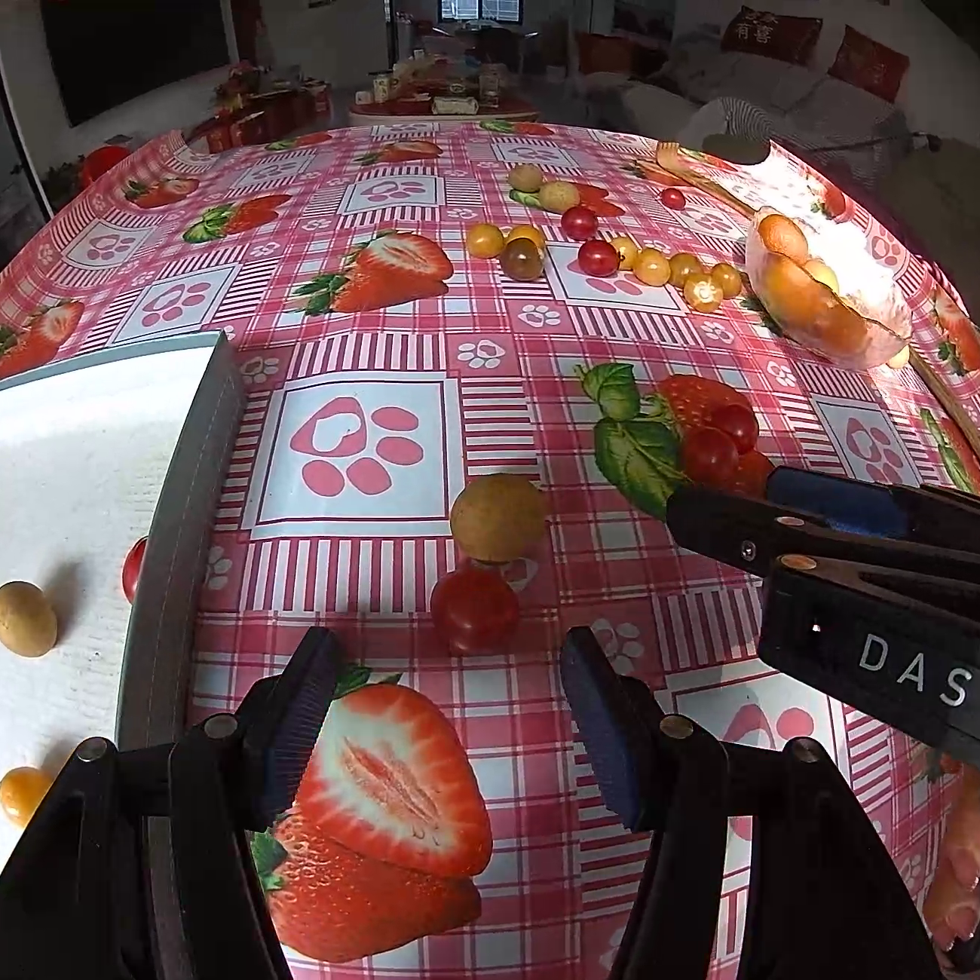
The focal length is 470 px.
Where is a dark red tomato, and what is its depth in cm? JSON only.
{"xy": [476, 610], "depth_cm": 11.5}
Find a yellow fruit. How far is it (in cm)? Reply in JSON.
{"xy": [497, 519], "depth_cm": 12.5}
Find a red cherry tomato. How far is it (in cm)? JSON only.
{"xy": [706, 454], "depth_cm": 14.2}
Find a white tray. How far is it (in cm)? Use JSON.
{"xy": [133, 457], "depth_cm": 15.8}
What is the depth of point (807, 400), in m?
0.179
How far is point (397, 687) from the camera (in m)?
0.121
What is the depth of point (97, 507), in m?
0.146
